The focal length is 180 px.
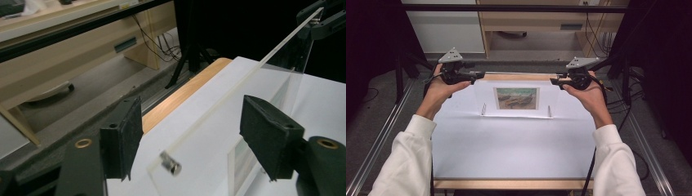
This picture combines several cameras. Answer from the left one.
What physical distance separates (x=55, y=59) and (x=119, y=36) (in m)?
0.473

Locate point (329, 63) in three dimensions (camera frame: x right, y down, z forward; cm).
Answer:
(86.7, -19.4, 97.7)

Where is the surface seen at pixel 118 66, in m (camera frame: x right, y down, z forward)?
(-0.585, -0.339, 1.899)

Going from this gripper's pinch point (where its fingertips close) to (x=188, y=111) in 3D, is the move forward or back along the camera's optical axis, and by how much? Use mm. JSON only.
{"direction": "forward", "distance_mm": 347}

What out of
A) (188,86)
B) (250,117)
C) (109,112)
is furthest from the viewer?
(109,112)

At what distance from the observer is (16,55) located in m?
0.702

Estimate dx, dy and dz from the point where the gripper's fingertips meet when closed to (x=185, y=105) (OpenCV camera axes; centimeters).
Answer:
(2.4, 1.1, 36.7)

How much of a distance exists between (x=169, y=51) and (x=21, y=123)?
144.8cm

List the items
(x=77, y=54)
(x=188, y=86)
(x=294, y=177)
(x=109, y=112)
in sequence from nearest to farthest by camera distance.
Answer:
(x=294, y=177), (x=188, y=86), (x=77, y=54), (x=109, y=112)

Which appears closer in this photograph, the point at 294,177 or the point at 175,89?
the point at 294,177

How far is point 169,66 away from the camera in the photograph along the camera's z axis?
5.929 ft

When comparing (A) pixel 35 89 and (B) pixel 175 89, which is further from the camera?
(B) pixel 175 89

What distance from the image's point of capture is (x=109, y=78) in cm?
174.2

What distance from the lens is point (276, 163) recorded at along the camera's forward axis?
2.78 inches

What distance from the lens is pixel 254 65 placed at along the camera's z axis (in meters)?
0.591

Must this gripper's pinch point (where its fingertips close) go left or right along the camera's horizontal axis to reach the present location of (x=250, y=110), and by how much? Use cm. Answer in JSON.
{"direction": "right", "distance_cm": 3.0}

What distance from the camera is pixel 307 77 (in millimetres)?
511

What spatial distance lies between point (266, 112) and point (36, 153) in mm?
1472

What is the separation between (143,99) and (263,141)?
145.2cm

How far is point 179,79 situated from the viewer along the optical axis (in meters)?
1.609

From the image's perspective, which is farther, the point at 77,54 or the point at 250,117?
the point at 77,54

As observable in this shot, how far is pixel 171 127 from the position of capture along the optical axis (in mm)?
425

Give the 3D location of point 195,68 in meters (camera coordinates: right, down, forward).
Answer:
(0.206, -0.278, 1.649)

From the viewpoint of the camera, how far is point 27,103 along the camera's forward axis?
5.150 feet

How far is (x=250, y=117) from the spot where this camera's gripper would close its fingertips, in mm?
38

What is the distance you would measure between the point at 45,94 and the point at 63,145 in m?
0.567

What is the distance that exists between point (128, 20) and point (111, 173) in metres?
1.459
